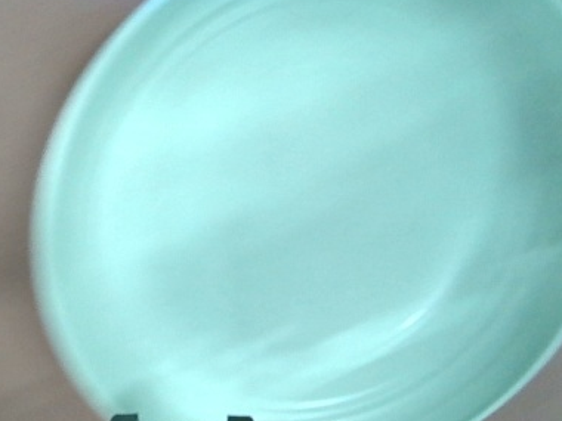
Can you measure the spot at (324, 334) to the spot at (228, 268)?
[1] 0.072 meters
[2] 0.024 meters
[3] 0.050 meters
[4] 0.035 meters
Answer:
3
So how far away from us is the plate @ (337, 180) in this picture?
[1] 0.439 meters
[2] 0.206 meters
Answer:
2
I'd like the distance from the camera to the spot at (127, 349).
[1] 0.116 meters
[2] 0.195 meters
Answer:
2
depth from camera for the spot at (476, 40)
[1] 0.198 meters
[2] 0.123 meters
Answer:
1
How far back from the lens is the spot at (277, 141)?
[1] 0.098 meters
[2] 0.195 meters
Answer:
2
How far is it from the spot at (476, 40) over to the plate @ (337, 180)?
[1] 0.035 meters
[2] 0.064 meters
Answer:
2
